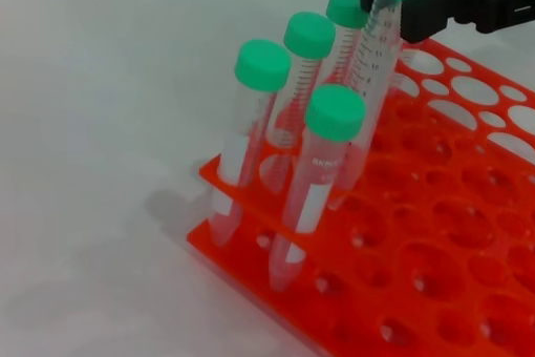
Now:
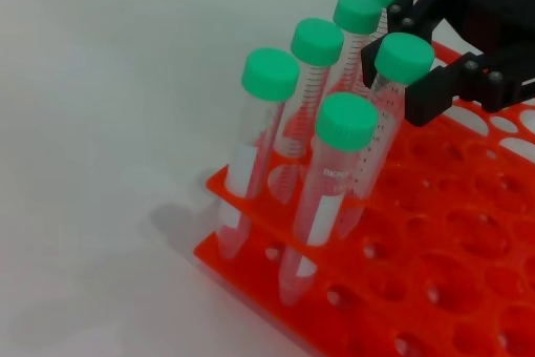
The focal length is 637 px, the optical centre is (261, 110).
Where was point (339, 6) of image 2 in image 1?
[332, 1]
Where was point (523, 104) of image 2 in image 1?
[512, 99]
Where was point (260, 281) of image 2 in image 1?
[251, 268]
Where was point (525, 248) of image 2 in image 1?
[508, 239]
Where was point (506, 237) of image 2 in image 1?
[490, 229]
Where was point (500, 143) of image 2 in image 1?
[488, 137]
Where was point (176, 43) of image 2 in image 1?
[173, 34]
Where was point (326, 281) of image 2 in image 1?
[315, 269]
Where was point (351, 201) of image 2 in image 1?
[340, 190]
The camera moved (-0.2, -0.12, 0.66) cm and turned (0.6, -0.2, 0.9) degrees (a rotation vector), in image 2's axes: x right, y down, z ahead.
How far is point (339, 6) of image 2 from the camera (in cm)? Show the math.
Same point in image 1: (332, 1)
Lens distortion: small
With the camera's turn undone = (332, 1) rotated by (-0.6, 0.2, -0.9) degrees = (332, 7)
Shift in x = 332 − 339 = -7 px, too small to triangulate
Estimated depth ≈ 28.7 cm
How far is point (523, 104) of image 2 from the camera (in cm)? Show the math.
Same point in image 1: (512, 99)
Lens distortion: small
With the camera's turn undone = (512, 99) rotated by (-0.6, 0.2, -0.9) degrees = (514, 102)
Shift in x = 514 − 523 = -9 px, too small to triangulate
Estimated depth ≈ 37.2 cm
